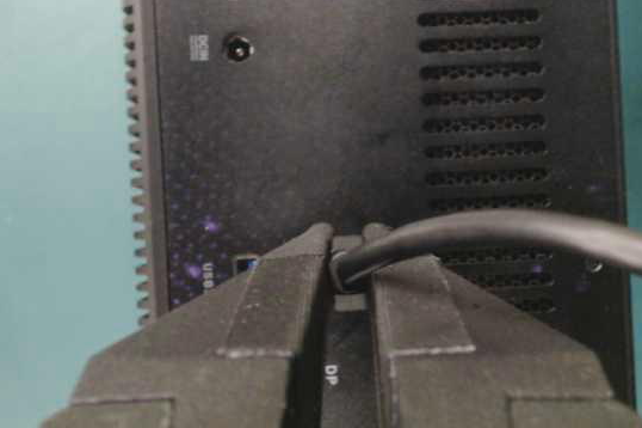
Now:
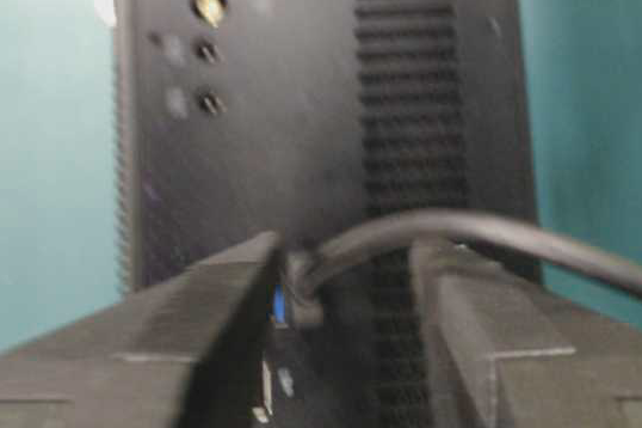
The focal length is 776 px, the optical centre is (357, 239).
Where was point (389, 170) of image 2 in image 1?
[453, 130]
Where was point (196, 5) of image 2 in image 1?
out of view
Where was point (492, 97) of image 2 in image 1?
[577, 40]
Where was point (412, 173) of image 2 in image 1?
[480, 134]
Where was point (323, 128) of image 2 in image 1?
[375, 80]
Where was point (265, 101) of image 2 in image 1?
[305, 46]
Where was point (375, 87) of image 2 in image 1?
[437, 29]
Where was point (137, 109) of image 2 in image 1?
[154, 57]
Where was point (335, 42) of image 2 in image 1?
out of view
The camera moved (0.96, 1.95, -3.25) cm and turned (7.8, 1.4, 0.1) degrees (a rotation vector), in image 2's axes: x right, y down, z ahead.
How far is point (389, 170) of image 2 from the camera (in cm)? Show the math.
Same point in image 1: (453, 130)
Lens distortion: small
Corrected for the turn = (453, 130) rotated by (-7.8, -1.4, -0.1) degrees = (433, 236)
Shift in y = 236 - 170 = 66 px
Pixels from centre = 236 - 239 = -3 px
Depth = (focal length * move down - pixels from centre * move ahead) / shift = (776 * 1.95 - (-3) * (-3.25)) / 66 = (1513.2 - 9.75) / 66 = 1503.45 / 66 = 22.8 cm
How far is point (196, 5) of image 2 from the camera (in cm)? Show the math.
Same point in image 1: out of view, so can't triangulate
Depth by eye ≈ 22.7 cm
